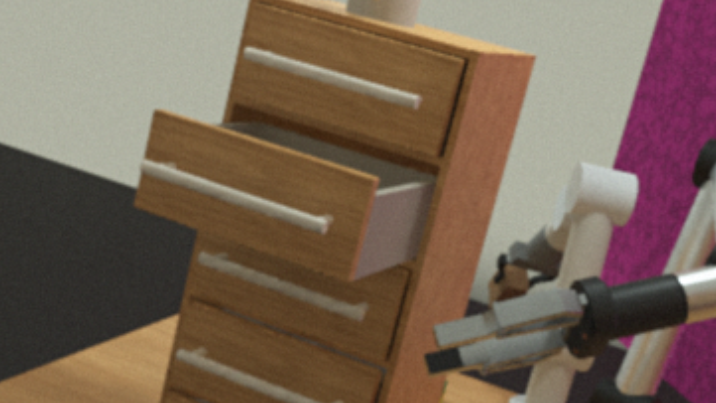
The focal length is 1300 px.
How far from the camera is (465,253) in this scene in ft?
4.27

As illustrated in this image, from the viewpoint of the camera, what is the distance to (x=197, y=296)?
127.5 centimetres

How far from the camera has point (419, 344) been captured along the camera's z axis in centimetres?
125.0

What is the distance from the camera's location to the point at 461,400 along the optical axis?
179.7 cm

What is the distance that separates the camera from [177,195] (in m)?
1.10

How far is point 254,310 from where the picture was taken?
123.8 cm

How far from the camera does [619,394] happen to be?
151.0 centimetres
